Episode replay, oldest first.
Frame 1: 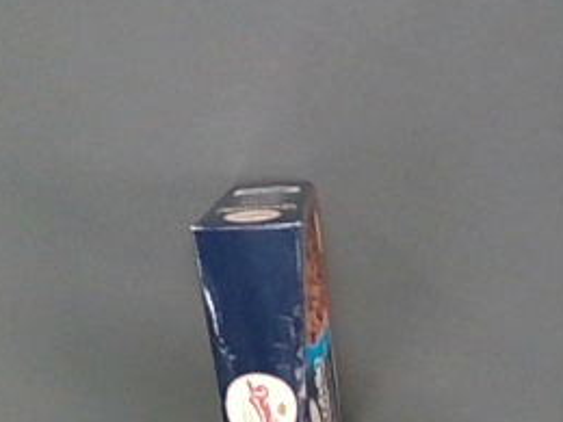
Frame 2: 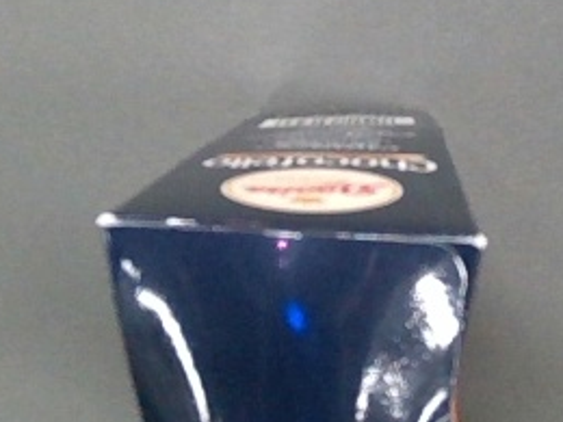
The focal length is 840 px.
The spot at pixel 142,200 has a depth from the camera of 3.8 inches.
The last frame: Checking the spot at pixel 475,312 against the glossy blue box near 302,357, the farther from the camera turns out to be the spot at pixel 475,312.
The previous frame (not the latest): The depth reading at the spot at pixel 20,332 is 19.0 inches.
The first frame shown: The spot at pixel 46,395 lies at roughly 19.4 inches from the camera.
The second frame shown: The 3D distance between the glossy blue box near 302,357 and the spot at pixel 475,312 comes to 7.2 inches.
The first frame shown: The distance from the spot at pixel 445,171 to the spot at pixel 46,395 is 10.3 inches.
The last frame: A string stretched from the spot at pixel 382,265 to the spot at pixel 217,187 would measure 1.2 inches.
